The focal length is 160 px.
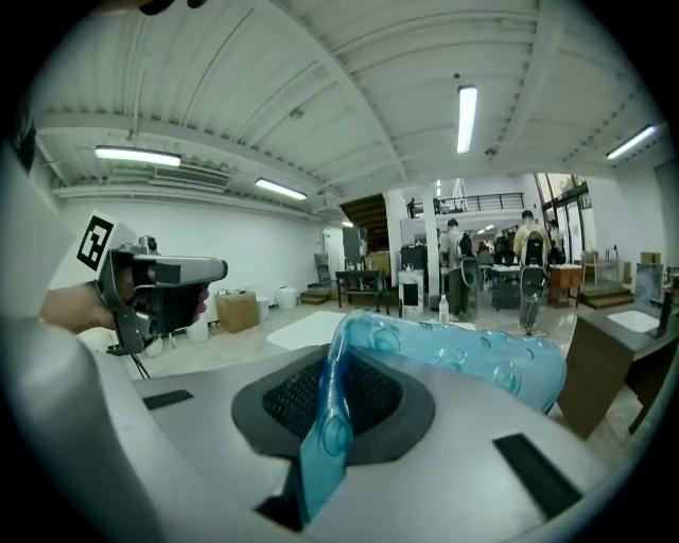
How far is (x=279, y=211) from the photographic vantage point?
398.4cm

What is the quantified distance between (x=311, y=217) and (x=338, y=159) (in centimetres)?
259.6

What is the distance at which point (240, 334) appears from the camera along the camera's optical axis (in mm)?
2428

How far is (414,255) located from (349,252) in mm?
1653

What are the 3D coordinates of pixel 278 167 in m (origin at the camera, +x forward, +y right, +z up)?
(2.340, -1.012, 1.738)

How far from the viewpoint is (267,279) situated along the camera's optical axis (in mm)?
3982

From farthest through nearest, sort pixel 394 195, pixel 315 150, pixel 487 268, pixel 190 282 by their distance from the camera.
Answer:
pixel 394 195, pixel 487 268, pixel 315 150, pixel 190 282

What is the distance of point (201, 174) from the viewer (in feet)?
6.281

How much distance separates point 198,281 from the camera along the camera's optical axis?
0.144 meters

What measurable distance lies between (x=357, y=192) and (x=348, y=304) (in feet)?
9.255

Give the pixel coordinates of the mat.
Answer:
[480, 358]

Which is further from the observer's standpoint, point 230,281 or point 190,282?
point 230,281

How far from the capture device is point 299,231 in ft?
16.240

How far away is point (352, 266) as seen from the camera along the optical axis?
12.846 ft

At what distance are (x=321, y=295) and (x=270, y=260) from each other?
168.7cm

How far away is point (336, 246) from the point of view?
21.620ft

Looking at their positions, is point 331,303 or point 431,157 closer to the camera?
point 431,157

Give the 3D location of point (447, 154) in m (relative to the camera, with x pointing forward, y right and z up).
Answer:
(2.186, 1.947, 2.084)
